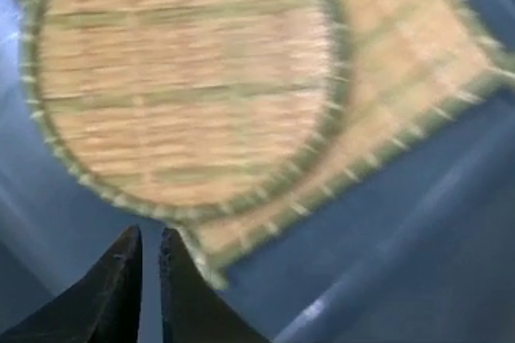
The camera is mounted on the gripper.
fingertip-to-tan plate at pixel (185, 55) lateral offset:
Right by 10 mm
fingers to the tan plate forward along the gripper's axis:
197 mm
